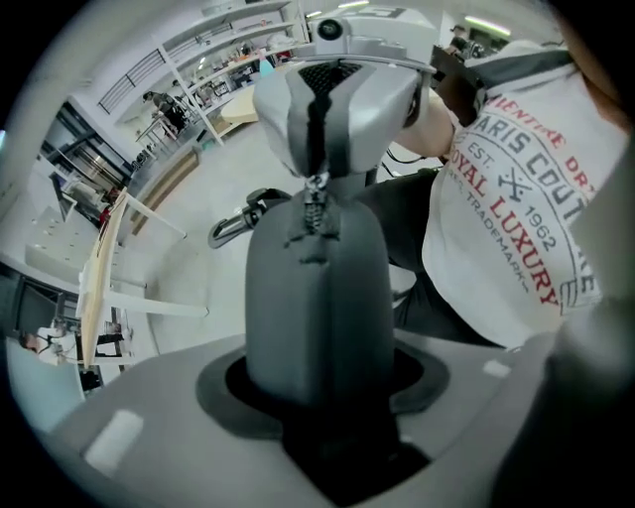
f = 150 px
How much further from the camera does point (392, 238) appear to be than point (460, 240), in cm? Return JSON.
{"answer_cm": 20.0}
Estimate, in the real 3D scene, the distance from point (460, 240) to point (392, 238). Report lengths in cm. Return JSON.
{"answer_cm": 20.4}
